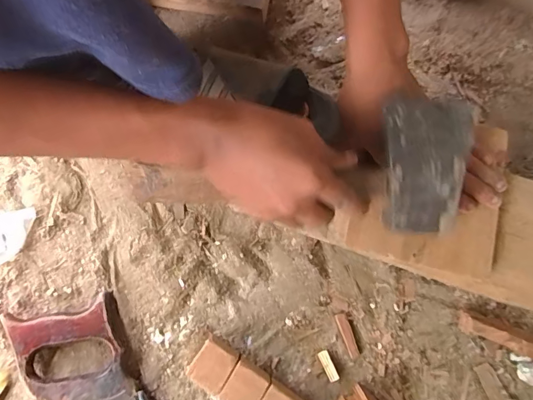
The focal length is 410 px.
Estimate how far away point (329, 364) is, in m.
0.409
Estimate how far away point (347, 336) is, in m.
0.417
